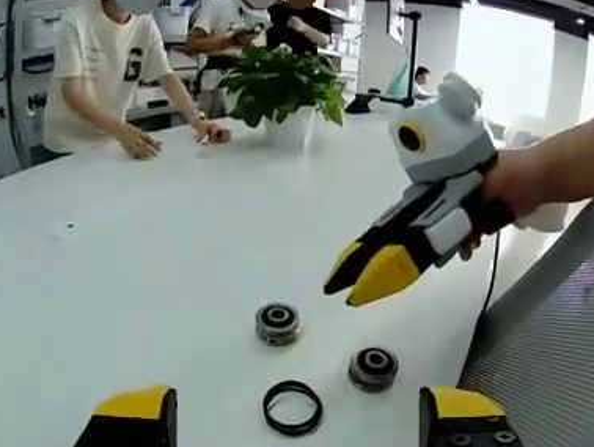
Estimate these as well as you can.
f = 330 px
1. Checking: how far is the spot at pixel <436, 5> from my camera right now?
165.3 inches
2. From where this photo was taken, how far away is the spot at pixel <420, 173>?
10.3 inches
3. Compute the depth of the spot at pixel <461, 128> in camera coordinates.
8.7 inches
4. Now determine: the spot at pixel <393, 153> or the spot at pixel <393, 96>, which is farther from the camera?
the spot at pixel <393, 96>
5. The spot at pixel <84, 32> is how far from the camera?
29.5 inches
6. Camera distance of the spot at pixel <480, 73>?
162.8 inches
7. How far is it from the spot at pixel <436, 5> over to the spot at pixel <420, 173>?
223.3 inches
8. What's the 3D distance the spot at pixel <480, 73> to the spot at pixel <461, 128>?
205.4 inches
